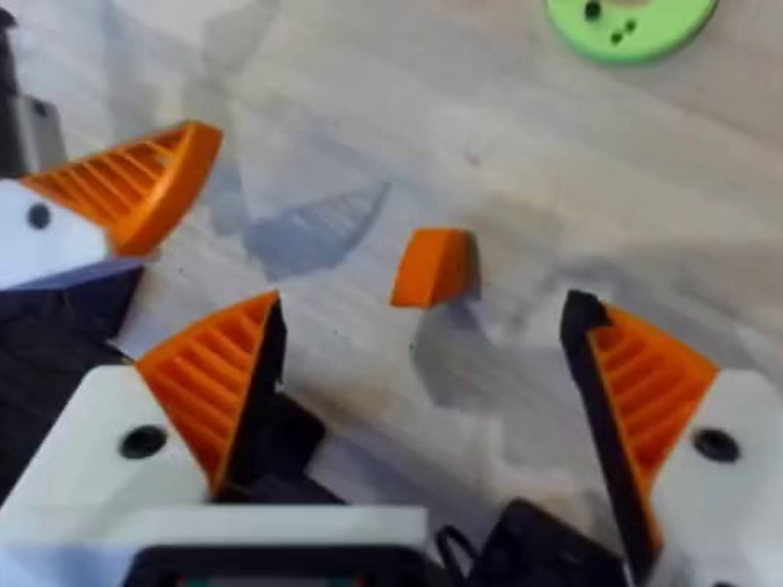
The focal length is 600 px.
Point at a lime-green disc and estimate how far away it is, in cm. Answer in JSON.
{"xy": [620, 33], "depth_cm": 31.5}
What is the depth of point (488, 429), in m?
0.365
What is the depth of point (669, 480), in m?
0.112
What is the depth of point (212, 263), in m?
0.411
